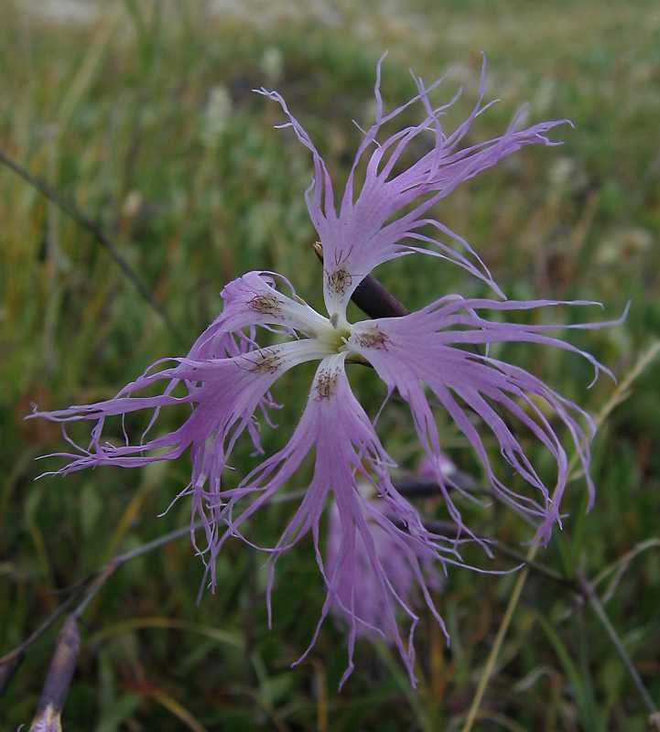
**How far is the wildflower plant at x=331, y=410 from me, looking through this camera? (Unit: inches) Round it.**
4

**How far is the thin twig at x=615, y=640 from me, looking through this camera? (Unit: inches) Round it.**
4

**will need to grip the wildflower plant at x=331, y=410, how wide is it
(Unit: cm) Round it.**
5

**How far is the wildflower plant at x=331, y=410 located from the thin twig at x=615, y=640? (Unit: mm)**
42

